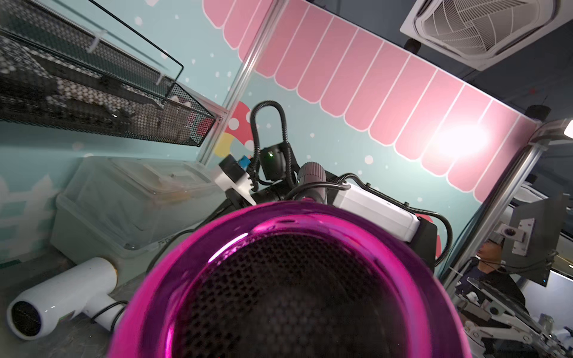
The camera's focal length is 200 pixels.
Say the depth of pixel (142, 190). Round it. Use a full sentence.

Pixel (142, 190) lies at roughly 0.42 metres from the camera.

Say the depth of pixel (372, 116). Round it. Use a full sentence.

Pixel (372, 116) lies at roughly 0.74 metres from the camera.

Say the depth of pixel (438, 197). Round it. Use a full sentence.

Pixel (438, 197) lies at roughly 0.72 metres from the camera.

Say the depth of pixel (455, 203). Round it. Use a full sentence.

Pixel (455, 203) lies at roughly 0.71 metres from the camera.

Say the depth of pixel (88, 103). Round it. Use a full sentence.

Pixel (88, 103) lies at roughly 0.26 metres from the camera.

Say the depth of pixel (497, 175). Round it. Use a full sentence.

Pixel (497, 175) lies at roughly 0.69 metres from the camera.

